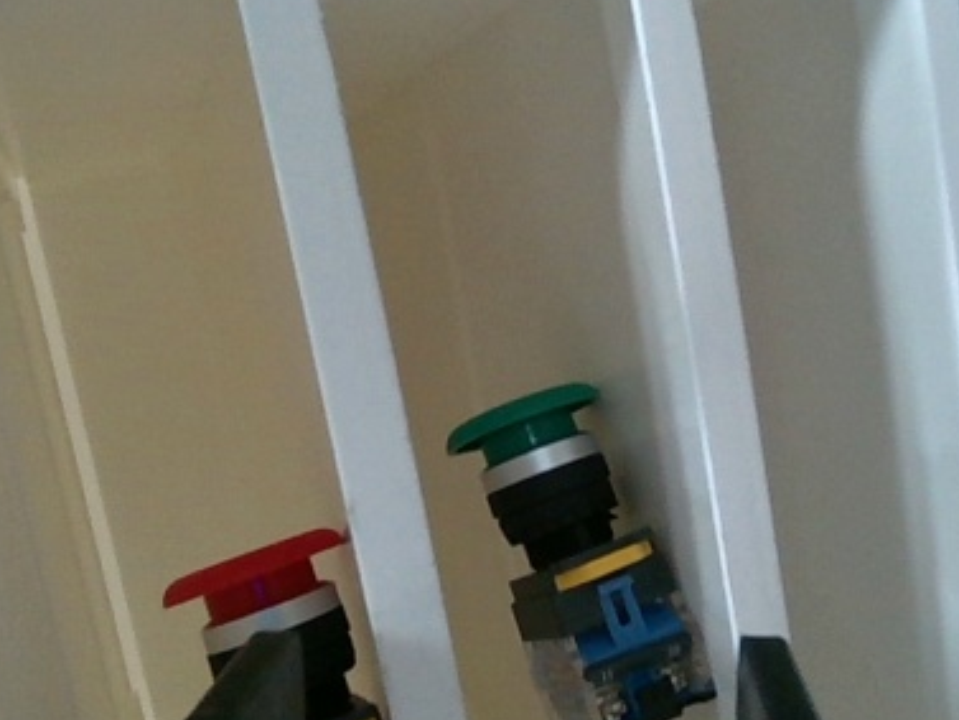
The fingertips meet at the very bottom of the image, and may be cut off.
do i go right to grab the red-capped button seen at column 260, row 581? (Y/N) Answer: N
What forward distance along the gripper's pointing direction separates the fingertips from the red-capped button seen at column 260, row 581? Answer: About 3.5 centimetres
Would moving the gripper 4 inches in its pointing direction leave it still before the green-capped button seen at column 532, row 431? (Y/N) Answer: N
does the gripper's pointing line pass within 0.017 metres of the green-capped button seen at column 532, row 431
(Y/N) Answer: N
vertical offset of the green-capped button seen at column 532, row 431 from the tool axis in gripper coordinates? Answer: Up by 3.5 centimetres
